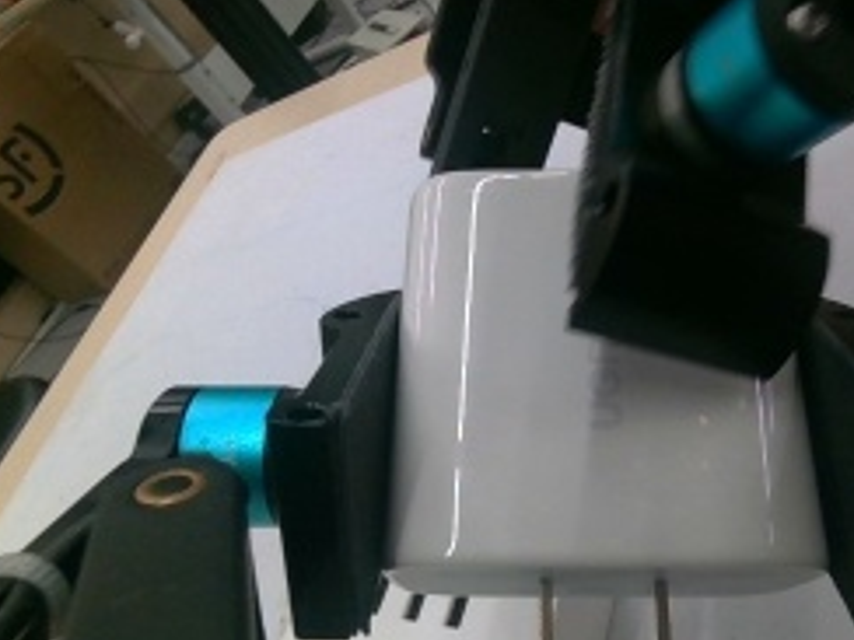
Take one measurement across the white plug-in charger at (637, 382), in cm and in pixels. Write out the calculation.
Real span ≈ 4.8 cm
Edge pixels: (400, 382), (796, 382)
Span in the image = 796 − 400 = 396 px
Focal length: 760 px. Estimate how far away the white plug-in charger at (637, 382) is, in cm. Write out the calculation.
Depth = focal length × real span / span in the image = 760 × 4.8 / 396 = 9.2 cm
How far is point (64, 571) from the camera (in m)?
0.067
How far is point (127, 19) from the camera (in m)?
2.281
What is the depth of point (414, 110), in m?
0.479
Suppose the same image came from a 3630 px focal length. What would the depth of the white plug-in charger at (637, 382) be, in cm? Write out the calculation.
Depth = focal length × real span / span in the image = 3630 × 4.8 / 396 = 44.0 cm
